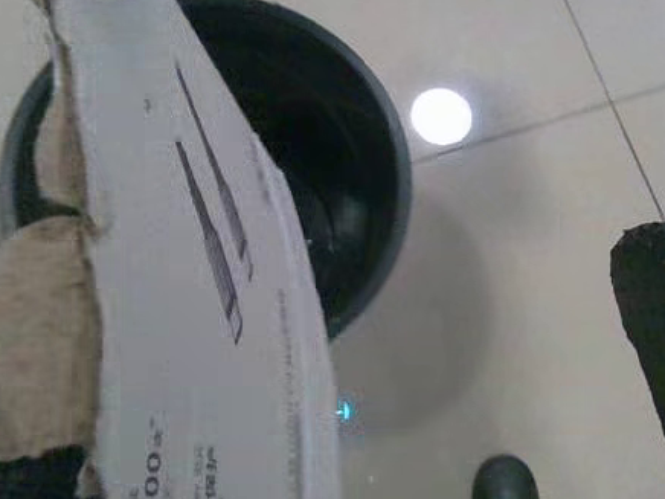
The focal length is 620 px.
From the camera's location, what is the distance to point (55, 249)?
3.05 inches

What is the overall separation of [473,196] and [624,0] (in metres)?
0.334

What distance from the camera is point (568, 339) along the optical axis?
0.642m

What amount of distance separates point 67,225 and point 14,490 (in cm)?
3.1

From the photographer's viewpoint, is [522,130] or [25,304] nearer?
[25,304]

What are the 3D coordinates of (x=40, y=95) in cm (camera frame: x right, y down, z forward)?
(-17.7, -9.4, 38.2)

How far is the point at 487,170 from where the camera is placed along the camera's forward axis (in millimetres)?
672

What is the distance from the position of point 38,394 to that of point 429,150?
62.6 centimetres

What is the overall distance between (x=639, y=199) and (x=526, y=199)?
0.138 m

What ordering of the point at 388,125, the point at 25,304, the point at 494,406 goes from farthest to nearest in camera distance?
the point at 494,406 → the point at 388,125 → the point at 25,304

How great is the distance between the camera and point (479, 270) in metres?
0.648

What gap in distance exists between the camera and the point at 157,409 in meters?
0.086

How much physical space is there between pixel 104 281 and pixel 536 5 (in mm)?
755

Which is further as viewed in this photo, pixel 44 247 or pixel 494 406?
pixel 494 406

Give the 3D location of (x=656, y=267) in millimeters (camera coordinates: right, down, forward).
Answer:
(47, 3, 87)

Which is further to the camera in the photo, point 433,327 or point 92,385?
point 433,327

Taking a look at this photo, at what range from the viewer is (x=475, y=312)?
0.638 metres

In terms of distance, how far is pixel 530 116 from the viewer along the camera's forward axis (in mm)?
690

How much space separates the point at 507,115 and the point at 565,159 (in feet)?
0.271

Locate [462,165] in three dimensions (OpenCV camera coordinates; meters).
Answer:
(0.143, -0.092, 0.670)

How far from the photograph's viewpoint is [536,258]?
658 mm

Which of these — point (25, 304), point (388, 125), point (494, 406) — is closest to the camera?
point (25, 304)

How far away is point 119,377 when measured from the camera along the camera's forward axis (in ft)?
0.258
